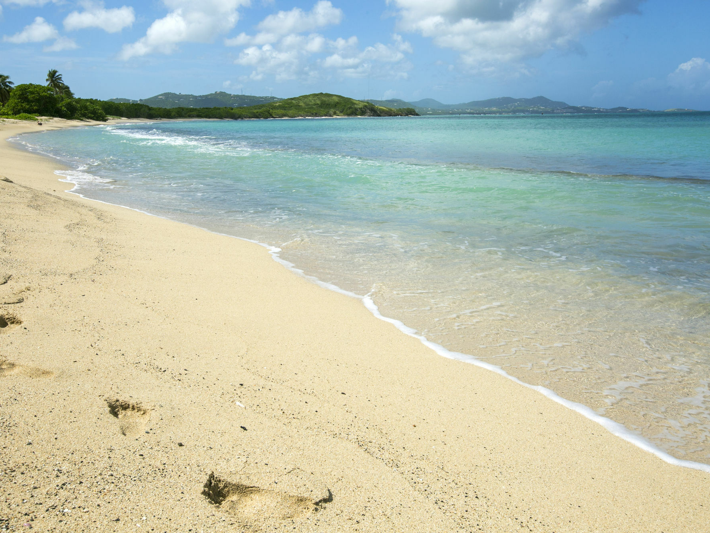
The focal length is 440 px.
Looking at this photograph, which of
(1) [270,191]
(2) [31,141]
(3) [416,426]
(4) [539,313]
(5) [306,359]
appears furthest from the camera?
(2) [31,141]

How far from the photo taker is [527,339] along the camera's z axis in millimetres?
4189

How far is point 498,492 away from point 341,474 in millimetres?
815

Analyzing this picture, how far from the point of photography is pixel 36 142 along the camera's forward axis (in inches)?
1109

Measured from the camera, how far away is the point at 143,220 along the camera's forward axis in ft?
25.7

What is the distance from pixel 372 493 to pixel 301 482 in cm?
35

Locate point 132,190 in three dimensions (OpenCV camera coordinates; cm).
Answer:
(-616, -209, 1185)

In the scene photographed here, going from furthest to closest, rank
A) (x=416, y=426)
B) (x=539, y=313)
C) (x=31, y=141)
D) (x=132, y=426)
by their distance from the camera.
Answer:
(x=31, y=141) → (x=539, y=313) → (x=416, y=426) → (x=132, y=426)

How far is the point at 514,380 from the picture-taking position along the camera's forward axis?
11.4 ft

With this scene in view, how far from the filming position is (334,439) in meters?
2.48

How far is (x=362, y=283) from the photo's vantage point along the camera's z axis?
5.53 meters

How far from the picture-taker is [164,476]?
6.42ft

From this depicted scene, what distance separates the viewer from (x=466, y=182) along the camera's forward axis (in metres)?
14.0

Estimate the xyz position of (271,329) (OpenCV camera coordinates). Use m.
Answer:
(-0.75, 0.56, 3.86)

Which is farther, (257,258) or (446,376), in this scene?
(257,258)

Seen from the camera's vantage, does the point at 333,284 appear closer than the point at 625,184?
Yes

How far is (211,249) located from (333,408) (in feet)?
13.9

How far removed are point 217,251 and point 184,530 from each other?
16.2 ft

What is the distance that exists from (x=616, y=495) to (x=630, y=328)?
2.60 metres

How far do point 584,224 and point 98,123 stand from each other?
88.3 meters

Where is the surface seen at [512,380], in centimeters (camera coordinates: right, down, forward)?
(124, 90, 349)

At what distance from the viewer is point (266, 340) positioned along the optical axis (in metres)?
3.64
